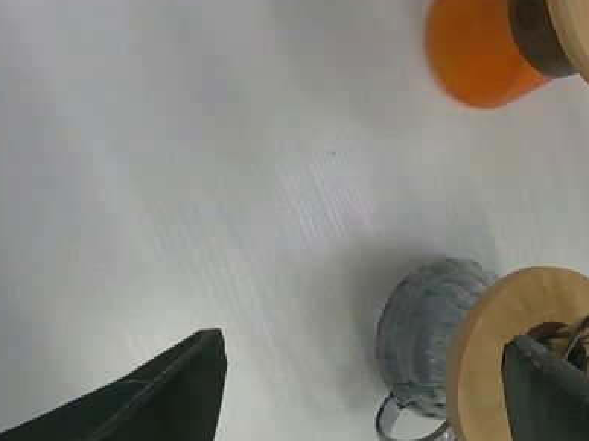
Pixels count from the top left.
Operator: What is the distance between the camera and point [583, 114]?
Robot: Depth: 445 mm.
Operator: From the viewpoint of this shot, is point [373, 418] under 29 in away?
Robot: Yes.
